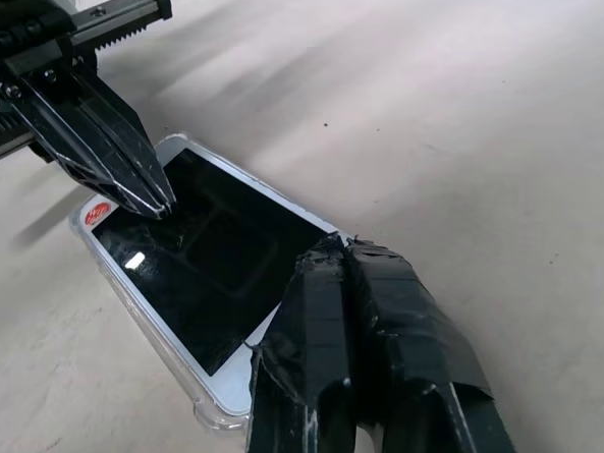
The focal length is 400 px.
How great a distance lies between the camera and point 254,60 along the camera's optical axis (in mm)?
200

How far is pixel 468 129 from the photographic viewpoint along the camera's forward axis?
0.145 metres

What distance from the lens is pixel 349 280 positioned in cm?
7.9

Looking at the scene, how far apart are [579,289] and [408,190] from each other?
2.18 inches

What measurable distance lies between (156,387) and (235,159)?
0.087 m

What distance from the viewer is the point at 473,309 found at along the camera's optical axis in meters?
0.108

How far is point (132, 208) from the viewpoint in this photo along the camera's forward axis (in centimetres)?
13.1

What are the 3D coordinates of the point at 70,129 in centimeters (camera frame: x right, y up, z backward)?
(-7.5, 3.1, -12.9)

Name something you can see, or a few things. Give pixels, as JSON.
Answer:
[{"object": "clear plastic phone case", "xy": [134, 292]}]

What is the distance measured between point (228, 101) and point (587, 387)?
6.58 inches

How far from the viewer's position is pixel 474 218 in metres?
0.124

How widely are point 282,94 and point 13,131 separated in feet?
0.347

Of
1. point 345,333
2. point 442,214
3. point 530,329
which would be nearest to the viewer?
point 345,333

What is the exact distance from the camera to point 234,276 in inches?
4.87

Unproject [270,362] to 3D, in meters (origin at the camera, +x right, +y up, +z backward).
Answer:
(-0.005, -0.021, -0.061)

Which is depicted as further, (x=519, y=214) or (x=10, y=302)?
(x=10, y=302)

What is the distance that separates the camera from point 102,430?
0.113 m

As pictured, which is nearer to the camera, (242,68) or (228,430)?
(228,430)
